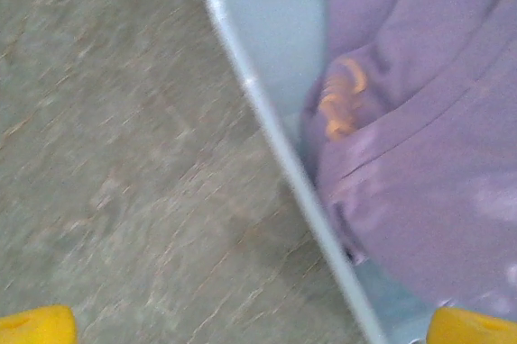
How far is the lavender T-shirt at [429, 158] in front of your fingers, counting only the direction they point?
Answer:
82 millimetres
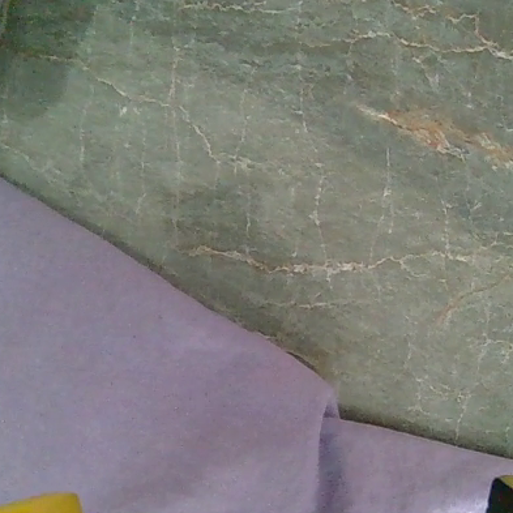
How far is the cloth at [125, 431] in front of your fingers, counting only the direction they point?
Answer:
65 millimetres
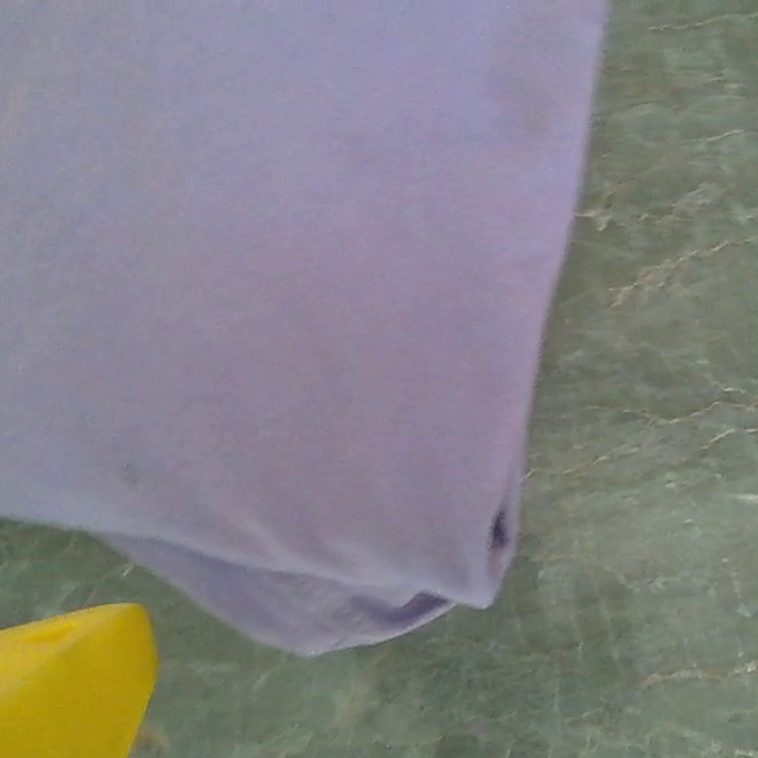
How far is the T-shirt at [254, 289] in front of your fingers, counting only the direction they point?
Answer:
91 millimetres
